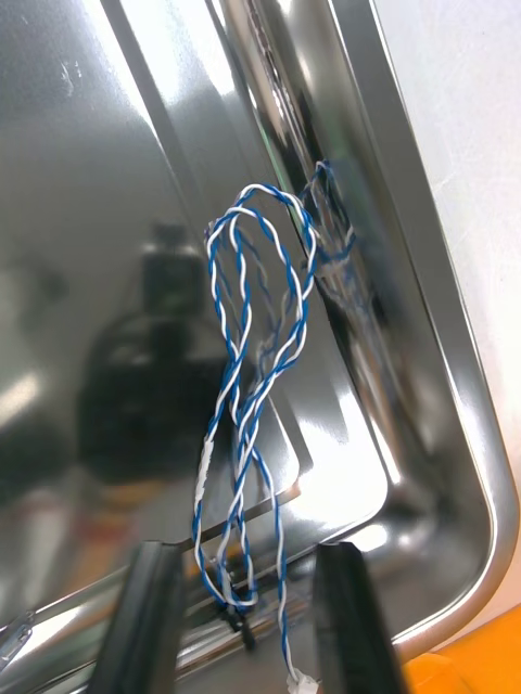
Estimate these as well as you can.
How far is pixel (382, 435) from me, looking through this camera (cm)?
It's roughly 15.1 cm from the lens.
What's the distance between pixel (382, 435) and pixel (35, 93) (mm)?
Straight line: 150 mm.
